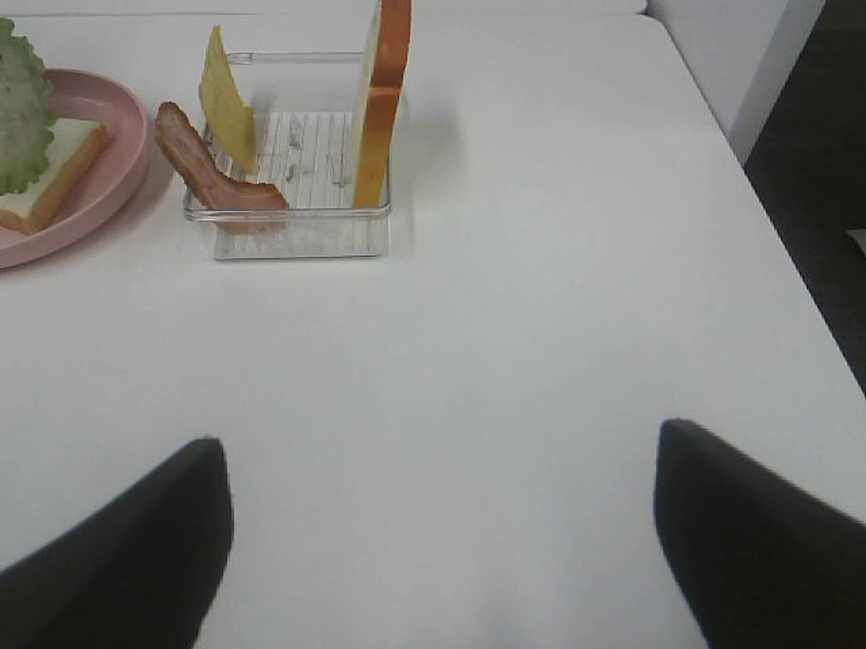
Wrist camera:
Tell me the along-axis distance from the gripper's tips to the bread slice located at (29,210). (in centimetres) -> 35.7
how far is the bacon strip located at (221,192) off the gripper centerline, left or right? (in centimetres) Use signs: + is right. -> -13.2
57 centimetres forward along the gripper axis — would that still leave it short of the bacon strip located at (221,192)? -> no
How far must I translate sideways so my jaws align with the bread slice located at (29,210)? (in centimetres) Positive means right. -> -26.5
